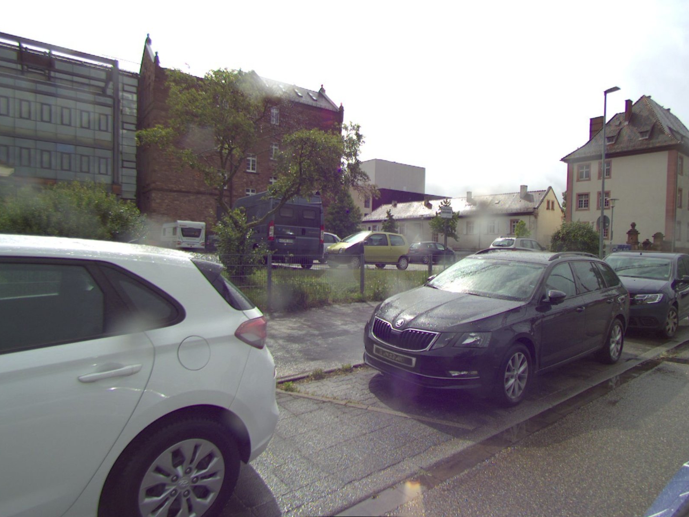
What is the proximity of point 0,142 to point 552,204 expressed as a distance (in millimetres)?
58799

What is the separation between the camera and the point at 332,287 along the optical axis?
10927 millimetres

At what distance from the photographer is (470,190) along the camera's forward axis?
2558 inches

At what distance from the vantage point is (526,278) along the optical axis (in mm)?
6771

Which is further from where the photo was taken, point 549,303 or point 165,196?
point 165,196

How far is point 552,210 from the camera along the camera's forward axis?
55.3 m

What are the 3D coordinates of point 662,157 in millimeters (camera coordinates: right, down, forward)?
(32519, -9942, 42852)

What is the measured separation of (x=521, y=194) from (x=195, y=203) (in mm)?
42175

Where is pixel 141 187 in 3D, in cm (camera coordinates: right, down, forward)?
(-2145, -725, 4572)

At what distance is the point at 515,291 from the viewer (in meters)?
5.85

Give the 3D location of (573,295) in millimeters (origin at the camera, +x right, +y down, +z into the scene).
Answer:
(2694, 420, 4962)

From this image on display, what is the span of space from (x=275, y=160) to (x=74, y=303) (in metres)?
7.22

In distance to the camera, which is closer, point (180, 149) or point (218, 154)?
point (180, 149)

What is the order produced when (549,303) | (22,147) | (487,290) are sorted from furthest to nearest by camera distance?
(22,147) > (487,290) > (549,303)

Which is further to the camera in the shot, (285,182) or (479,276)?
(285,182)

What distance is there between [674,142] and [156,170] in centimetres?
5127

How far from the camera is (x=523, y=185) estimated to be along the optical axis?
5774cm

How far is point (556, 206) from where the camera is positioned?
184ft

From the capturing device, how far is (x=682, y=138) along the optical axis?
41.2 meters

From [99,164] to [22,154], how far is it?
5545 millimetres

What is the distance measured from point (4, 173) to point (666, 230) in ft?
200

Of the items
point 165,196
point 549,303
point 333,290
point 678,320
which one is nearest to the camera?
point 549,303

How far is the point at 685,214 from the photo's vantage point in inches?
1727
